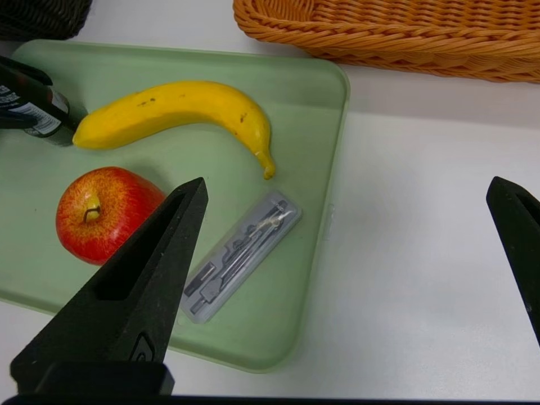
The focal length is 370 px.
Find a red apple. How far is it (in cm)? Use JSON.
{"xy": [112, 198], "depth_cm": 26.8}
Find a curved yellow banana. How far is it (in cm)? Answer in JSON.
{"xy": [180, 103], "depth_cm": 31.7}
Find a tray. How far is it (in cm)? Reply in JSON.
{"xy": [12, 263], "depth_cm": 35.1}
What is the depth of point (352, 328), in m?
0.28
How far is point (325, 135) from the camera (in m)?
0.32
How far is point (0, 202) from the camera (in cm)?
37.1
